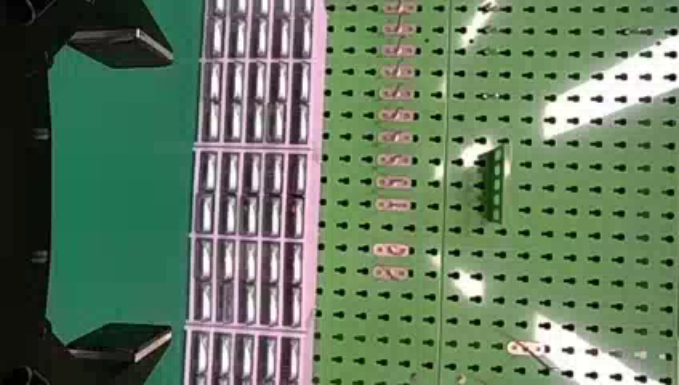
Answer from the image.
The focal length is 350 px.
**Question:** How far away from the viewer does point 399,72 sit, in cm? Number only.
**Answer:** 77.2

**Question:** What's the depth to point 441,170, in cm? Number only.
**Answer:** 75.9

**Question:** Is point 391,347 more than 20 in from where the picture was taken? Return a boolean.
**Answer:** true

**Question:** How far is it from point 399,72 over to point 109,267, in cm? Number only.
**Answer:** 65.4

